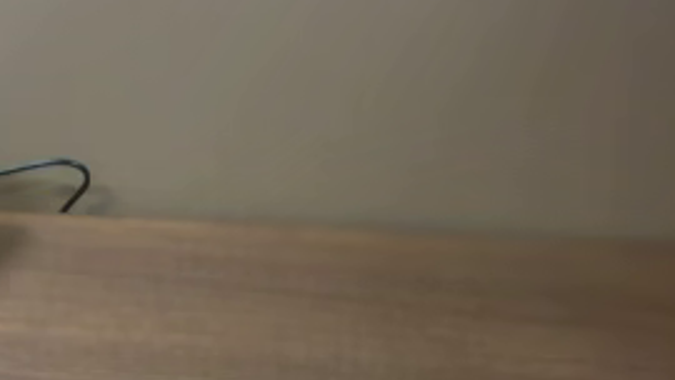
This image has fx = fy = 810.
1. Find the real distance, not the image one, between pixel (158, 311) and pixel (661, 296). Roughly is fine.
~34 cm.
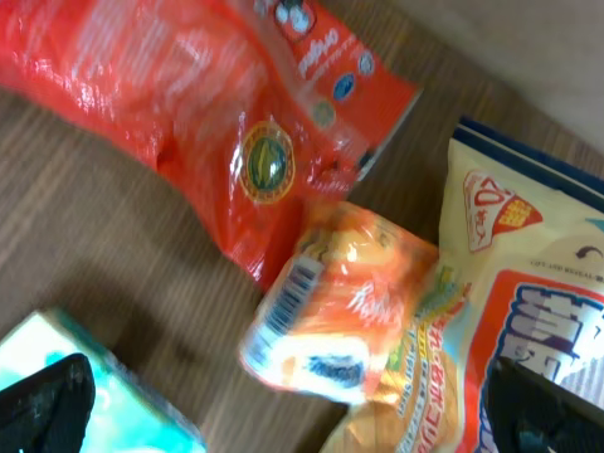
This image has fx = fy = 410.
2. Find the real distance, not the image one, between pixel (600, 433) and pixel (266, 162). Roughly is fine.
~12 cm.
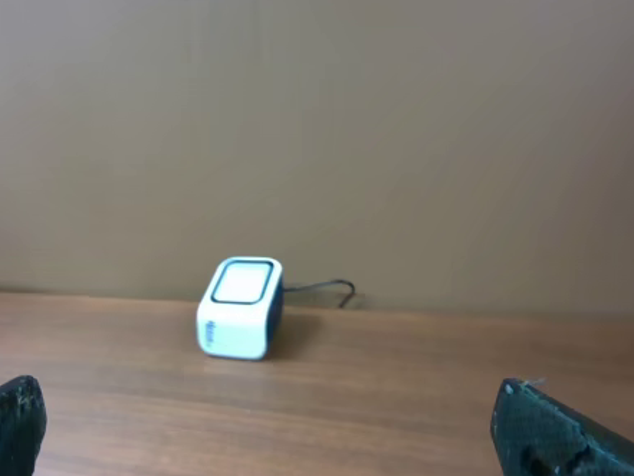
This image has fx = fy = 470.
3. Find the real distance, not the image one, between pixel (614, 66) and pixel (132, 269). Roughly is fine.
~71 cm.
